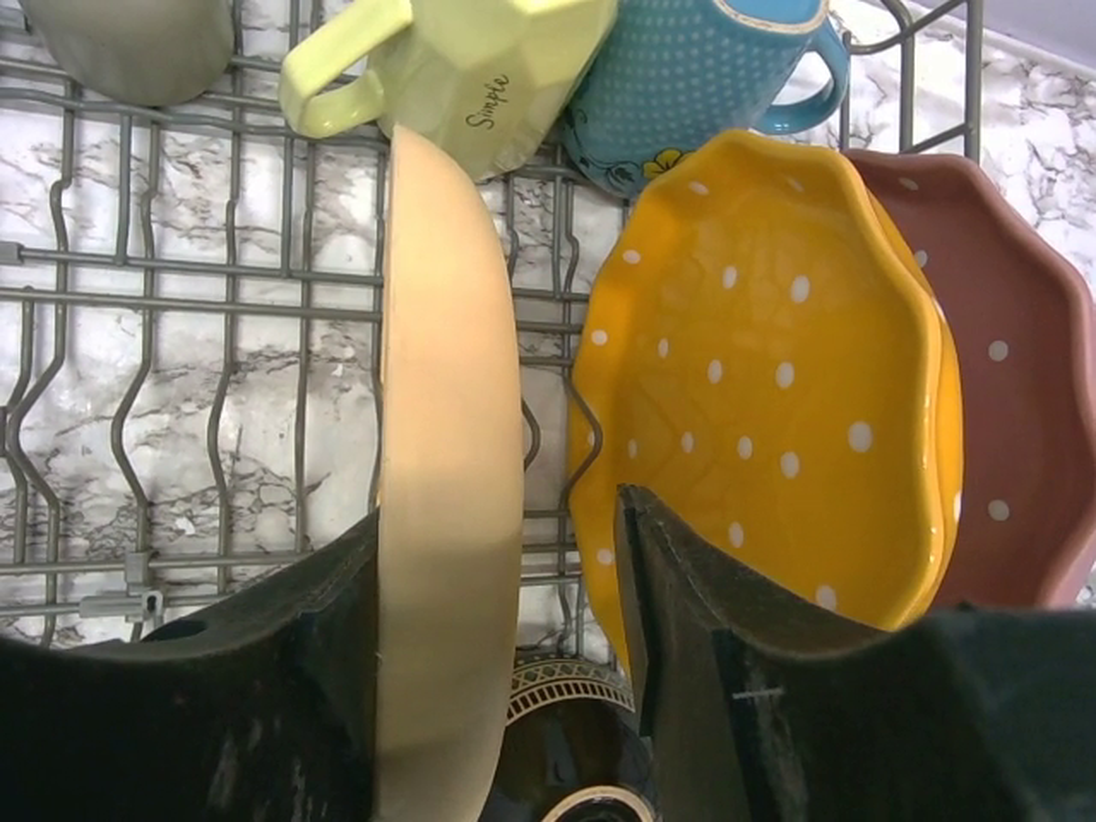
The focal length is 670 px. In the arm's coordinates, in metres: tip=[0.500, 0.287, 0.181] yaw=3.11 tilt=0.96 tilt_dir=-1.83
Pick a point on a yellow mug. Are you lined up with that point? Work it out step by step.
Yellow mug: pixel (476, 76)
Going straight down, the gripper lands at: (435, 479)
Offset right in the picture ≈ 0.000 m
Offset up in the picture ≈ 0.132 m
Picture right, in the arm's axes = (cos(yaw), sin(yaw)) = (cos(3.11), sin(3.11)) = (-1.000, 0.032)
Picture up, in the arm's axes = (-sin(yaw), cos(yaw)) = (-0.032, -1.000)
Move = offset right × picture right + offset up × picture up = 0.000 × (-1.000, 0.032) + 0.132 × (-0.032, -1.000) = (-0.004, -0.132) m
New position = tip + move = (0.500, 0.287) + (-0.004, -0.132) = (0.496, 0.155) m
Length of the move = √((-0.004)² + (-0.132)²) = 0.132 m
Lined up (within 0.02 m)? 0.132 ≥ 0.02, so no
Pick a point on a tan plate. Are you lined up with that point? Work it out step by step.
Tan plate: pixel (451, 437)
Going straight down, the gripper lands at: (435, 479)
Offset right in the picture ≈ -0.024 m (as if seen from straight overhead; perspective puts the point's pixel right of the landing spot)
Offset up in the picture ≈ 0.013 m
Picture right, in the arm's axes = (cos(yaw), sin(yaw)) = (cos(3.11), sin(3.11)) = (-1.000, 0.032)
Picture up, in the arm's axes = (-sin(yaw), cos(yaw)) = (-0.032, -1.000)
Move = offset right × picture right + offset up × picture up = -0.024 × (-1.000, 0.032) + 0.013 × (-0.032, -1.000) = (0.024, -0.014) m
New position = tip + move = (0.500, 0.287) + (0.024, -0.014) = (0.524, 0.273) m
Length of the move = √(0.024² + (-0.014)²) = 0.028 m
Lined up (within 0.02 m)? 0.028 ≥ 0.02, so no
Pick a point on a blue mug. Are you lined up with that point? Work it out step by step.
Blue mug: pixel (682, 72)
Going straight down, the gripper lands at: (435, 479)
Offset right in the picture ≈ 0.073 m
Offset up in the picture ≈ 0.143 m
Picture right, in the arm's axes = (cos(yaw), sin(yaw)) = (cos(3.11), sin(3.11)) = (-1.000, 0.032)
Picture up, in the arm's axes = (-sin(yaw), cos(yaw)) = (-0.032, -1.000)
Move = offset right × picture right + offset up × picture up = 0.073 × (-1.000, 0.032) + 0.143 × (-0.032, -1.000) = (-0.078, -0.141) m
New position = tip + move = (0.500, 0.287) + (-0.078, -0.141) = (0.422, 0.146) m
Length of the move = √((-0.078)² + (-0.141)²) = 0.161 m
Lined up (within 0.02 m)? 0.161 ≥ 0.02, so no
